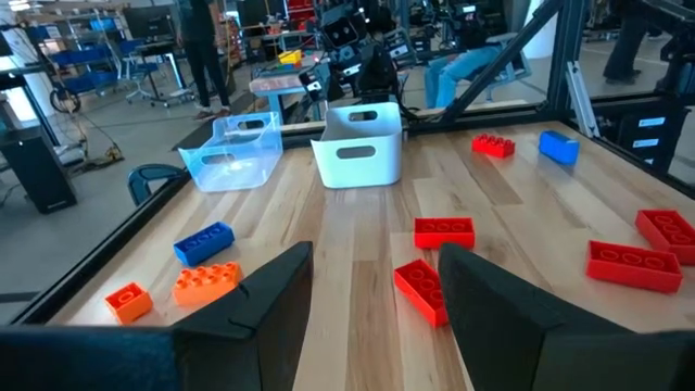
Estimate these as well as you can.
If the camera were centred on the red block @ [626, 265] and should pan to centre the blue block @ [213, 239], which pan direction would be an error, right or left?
Right
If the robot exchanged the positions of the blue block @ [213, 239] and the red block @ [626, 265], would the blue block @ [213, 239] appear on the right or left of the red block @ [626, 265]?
Right
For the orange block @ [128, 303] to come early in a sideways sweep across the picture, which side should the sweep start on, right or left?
Left
